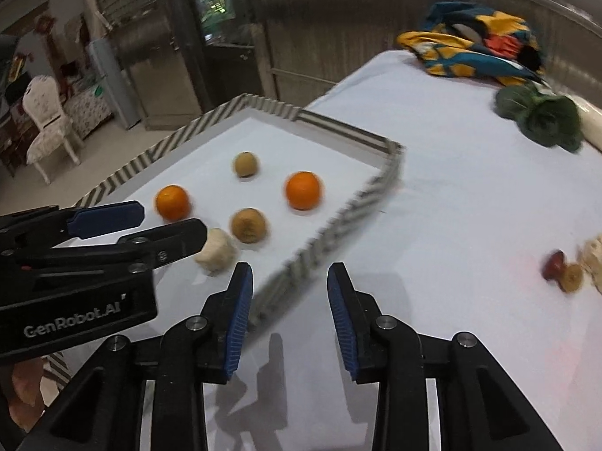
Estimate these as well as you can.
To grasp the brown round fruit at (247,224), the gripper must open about 27 millimeters.
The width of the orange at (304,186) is 31 millimeters.
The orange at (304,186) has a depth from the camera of 215 millimeters.
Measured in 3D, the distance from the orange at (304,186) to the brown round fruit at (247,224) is 54 millimeters.
